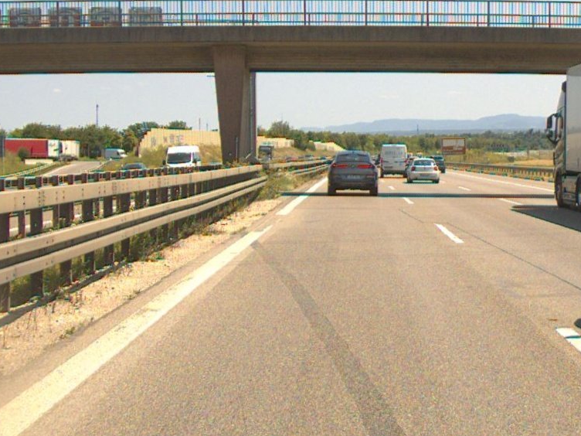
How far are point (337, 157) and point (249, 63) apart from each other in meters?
5.17

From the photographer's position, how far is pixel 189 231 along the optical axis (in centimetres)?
2507

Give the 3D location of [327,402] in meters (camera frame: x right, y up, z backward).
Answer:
(0.25, -1.14, -8.17)

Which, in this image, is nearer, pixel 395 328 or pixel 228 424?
pixel 228 424

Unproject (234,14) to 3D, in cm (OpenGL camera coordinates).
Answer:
(-219, 757, -4861)

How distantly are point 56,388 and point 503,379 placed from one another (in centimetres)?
310

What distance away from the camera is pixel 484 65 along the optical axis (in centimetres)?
4924

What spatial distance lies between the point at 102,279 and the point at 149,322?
4305 mm

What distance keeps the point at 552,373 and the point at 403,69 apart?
134 ft

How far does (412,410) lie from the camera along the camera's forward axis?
310 inches

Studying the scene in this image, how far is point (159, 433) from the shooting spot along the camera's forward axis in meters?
7.21

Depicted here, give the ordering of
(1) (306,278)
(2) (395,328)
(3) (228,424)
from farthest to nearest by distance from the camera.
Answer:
(1) (306,278)
(2) (395,328)
(3) (228,424)

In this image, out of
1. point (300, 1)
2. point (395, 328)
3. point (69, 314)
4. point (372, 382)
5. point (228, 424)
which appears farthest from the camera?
point (300, 1)

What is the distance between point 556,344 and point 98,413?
4.35 m

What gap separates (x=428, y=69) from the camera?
49295mm

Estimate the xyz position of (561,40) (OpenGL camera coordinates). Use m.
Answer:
(10.53, 6.58, -47.78)

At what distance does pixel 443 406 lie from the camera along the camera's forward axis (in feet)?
26.0

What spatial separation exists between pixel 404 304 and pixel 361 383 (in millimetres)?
4654

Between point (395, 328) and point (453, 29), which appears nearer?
point (395, 328)

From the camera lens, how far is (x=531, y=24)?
173ft

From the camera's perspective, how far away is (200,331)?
37.4 feet

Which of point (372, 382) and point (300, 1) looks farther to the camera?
point (300, 1)

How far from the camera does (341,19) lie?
48353 mm
